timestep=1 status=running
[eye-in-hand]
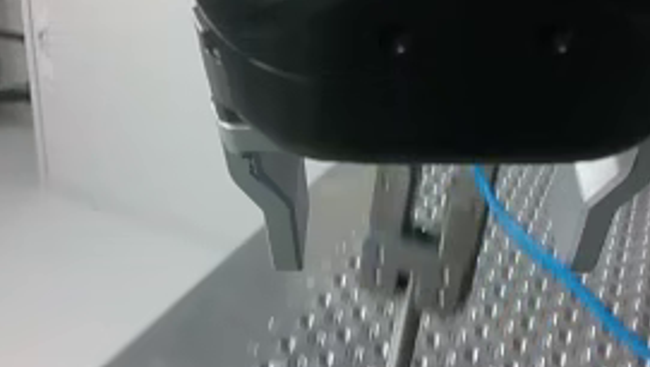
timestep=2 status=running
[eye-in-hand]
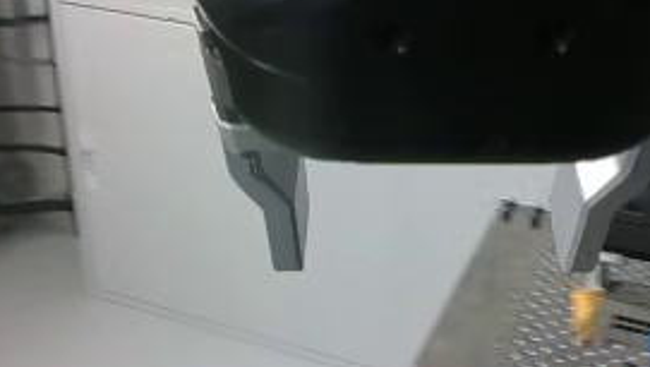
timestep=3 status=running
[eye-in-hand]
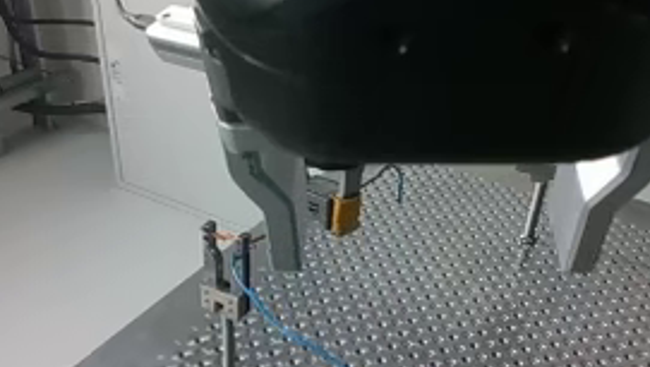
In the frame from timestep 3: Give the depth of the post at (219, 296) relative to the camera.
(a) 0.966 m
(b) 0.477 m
b
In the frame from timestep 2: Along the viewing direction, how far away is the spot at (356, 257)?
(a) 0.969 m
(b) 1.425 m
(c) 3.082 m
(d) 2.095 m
b
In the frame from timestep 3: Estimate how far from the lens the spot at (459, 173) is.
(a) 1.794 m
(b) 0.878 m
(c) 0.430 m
b
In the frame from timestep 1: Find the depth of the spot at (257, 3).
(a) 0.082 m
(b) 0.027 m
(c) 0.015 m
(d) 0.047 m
a
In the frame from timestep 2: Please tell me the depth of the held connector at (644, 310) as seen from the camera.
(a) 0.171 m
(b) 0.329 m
b
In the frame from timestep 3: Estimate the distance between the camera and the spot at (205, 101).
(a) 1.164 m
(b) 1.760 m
b
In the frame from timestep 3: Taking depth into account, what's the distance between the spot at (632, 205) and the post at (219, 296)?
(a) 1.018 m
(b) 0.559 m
b
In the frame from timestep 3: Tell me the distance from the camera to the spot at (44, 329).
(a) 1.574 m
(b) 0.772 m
a
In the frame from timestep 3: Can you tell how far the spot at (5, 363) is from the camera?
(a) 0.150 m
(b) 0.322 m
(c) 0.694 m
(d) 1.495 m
d
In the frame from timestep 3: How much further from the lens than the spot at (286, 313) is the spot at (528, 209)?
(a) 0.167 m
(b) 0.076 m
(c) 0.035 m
a
